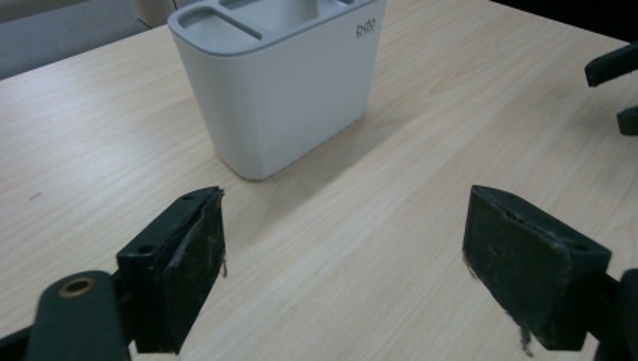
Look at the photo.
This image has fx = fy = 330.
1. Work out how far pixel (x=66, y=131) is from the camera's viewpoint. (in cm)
29.4 cm
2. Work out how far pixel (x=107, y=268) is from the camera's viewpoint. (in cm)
20.7 cm
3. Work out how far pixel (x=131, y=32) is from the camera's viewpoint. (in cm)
180.2 cm
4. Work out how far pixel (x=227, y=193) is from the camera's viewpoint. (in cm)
25.1 cm
